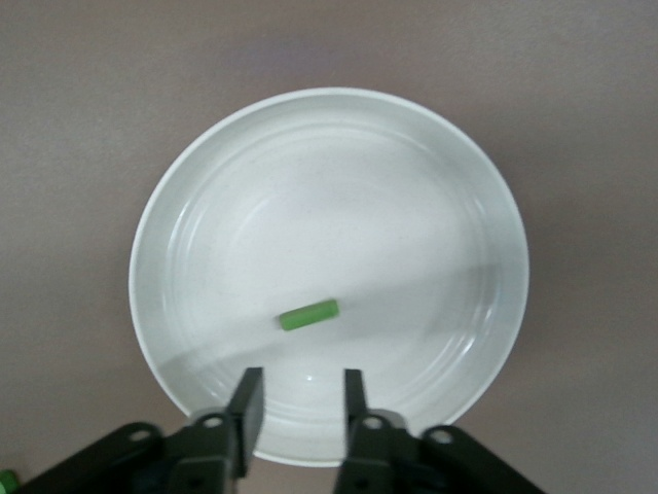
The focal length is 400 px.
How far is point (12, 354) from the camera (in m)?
0.219
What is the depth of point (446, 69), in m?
0.199
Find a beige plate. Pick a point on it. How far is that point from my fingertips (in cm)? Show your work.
Where the fingertips would meet: at (305, 393), depth ≈ 16.4 cm
Beige plate: at (483, 206), depth ≈ 19.9 cm
Ahead = object depth - fingertip depth = 19.9 - 16.4 = 3.5 cm
Right of the fingertips ≈ 8.7 cm
Down from the fingertips ≈ -8.1 cm
Distance = √(ahead² + right² + down²) = √(3.5² + 8.7² + (-8.1)²) = 12.4 cm
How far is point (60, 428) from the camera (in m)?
0.233
